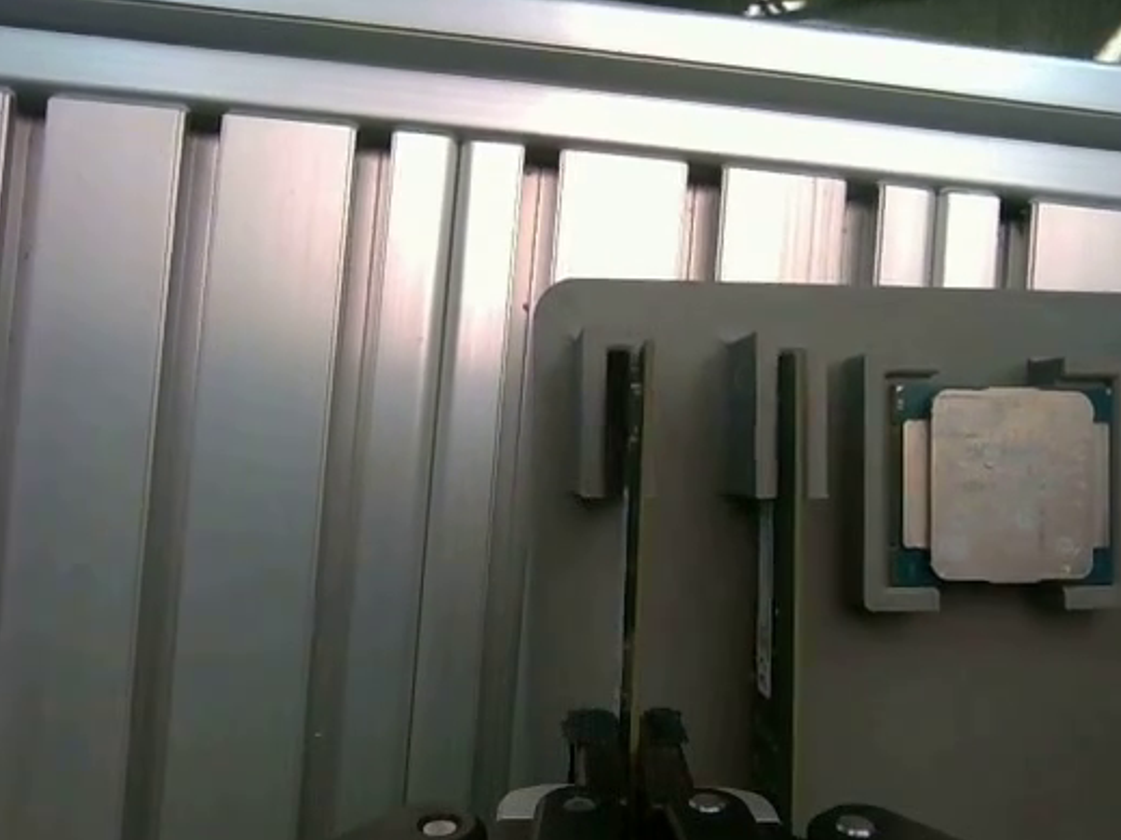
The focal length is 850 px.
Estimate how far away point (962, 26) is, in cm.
109.3
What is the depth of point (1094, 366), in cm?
19.4
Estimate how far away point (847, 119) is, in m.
0.21
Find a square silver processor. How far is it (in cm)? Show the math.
Position in the image: (1018, 458)
Edge pixels: (1006, 389), (1006, 581)
Span in pixels = 581 - 389 = 192 px
Physical span: about 4.3 cm
Distance from the camera = focal length * physical span / span in pixels = 850 * 4.3 / 192 = 19.0 cm
